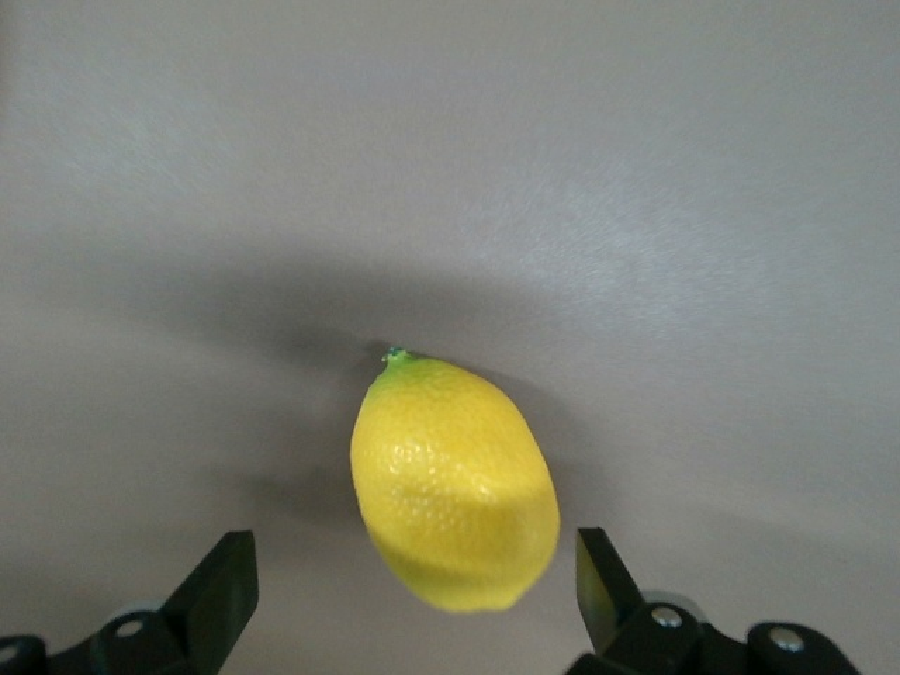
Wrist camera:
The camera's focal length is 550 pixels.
width of the lemon? Measure in mm.
71 mm
